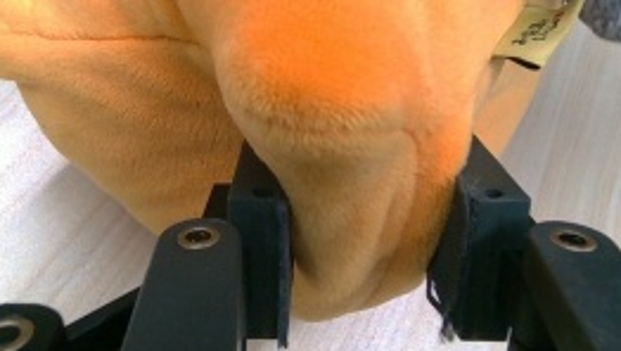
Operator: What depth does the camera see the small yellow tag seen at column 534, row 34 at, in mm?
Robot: 92 mm.
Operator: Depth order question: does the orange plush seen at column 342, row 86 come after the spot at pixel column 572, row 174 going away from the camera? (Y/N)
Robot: N.
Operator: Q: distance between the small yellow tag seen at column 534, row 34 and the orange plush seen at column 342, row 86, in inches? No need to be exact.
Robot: 2 in.
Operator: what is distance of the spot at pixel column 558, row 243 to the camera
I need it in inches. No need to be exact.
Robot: 3 in.
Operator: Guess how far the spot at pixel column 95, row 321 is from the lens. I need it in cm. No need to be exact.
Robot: 7 cm.
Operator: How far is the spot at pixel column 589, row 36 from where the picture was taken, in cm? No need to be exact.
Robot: 24 cm.
